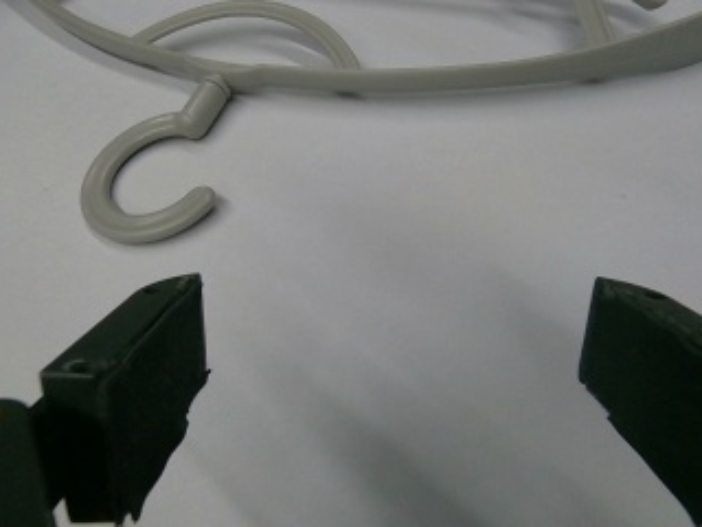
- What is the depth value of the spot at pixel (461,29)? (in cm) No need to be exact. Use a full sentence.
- The spot at pixel (461,29) sits 23 cm from the camera.
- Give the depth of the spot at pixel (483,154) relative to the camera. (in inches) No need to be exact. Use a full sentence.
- Along the camera's viewing axis, the spot at pixel (483,154) is 7 in out.
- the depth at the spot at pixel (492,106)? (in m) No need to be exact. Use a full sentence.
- In camera coordinates, the spot at pixel (492,106) has a depth of 0.20 m.
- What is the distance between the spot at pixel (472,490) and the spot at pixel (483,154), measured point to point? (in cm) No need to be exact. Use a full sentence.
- The straight-line distance between the spot at pixel (472,490) and the spot at pixel (483,154) is 12 cm.
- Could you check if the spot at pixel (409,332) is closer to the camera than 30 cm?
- yes
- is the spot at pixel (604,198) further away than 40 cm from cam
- no
